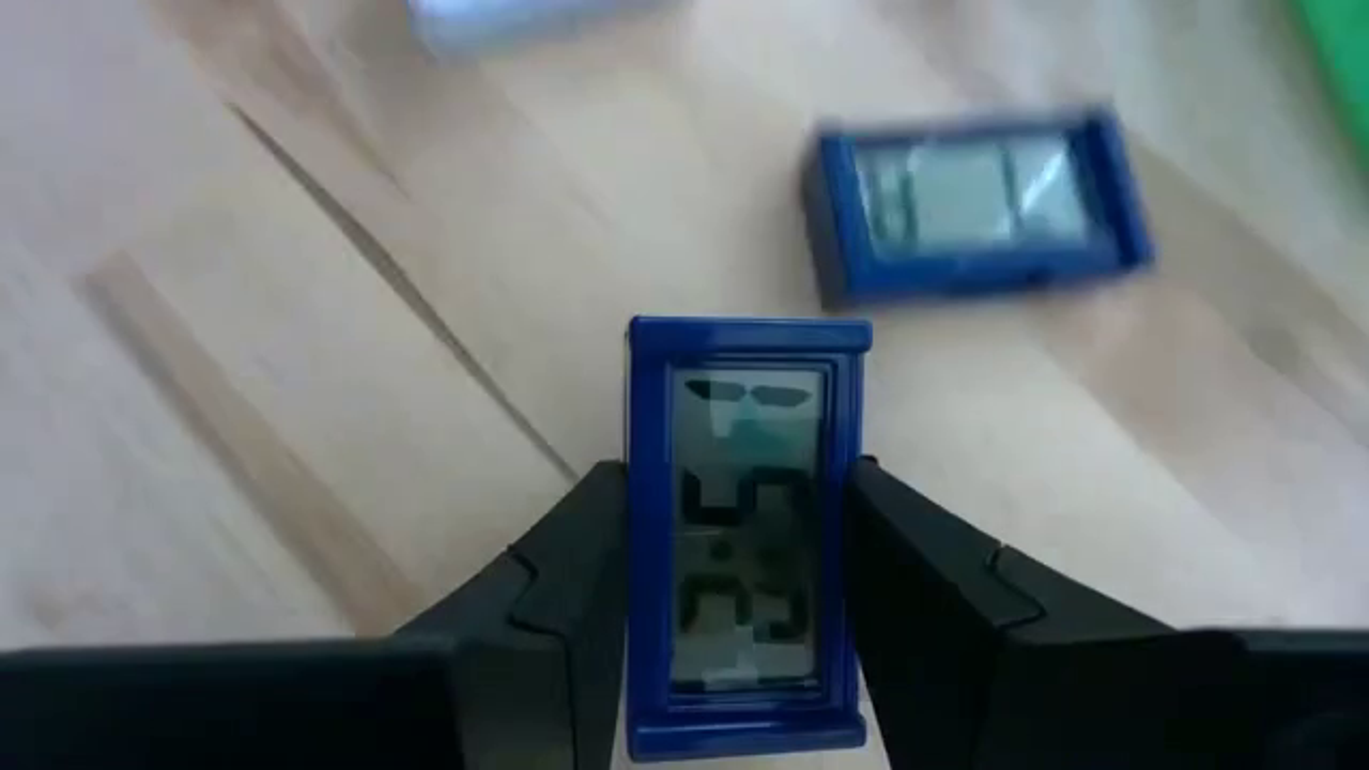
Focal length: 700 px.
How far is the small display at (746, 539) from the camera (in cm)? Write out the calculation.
True span ≈ 4.6 cm
Endpoints: (746, 688), (748, 369)
Span in the image = √((748 - 746)² + (688 - 369)²) = 319 px
Distance = focal length · true span / span in the image = 700 · 4.6 / 319 = 10.1 cm
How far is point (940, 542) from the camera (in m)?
0.08
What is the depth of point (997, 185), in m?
0.14
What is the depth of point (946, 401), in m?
0.14
